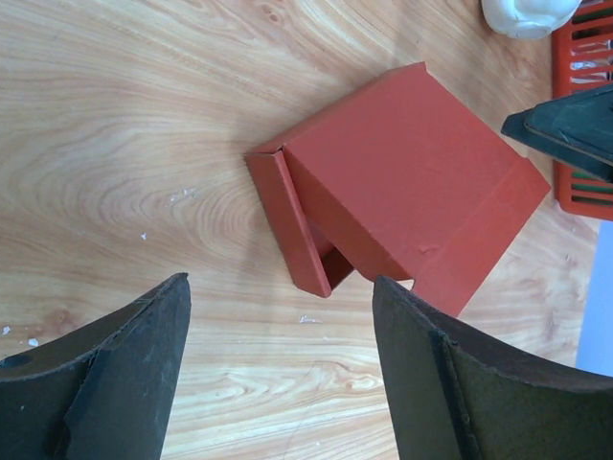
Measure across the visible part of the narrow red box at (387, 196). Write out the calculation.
Physical size: about 13.6 cm
Edge pixels: (302, 289), (467, 109)
Apparent size = sqrt((467 - 302)^2 + (289 - 109)^2) = 244 px
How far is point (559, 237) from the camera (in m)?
0.529
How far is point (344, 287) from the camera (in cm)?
26.0
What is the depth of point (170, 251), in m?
0.180
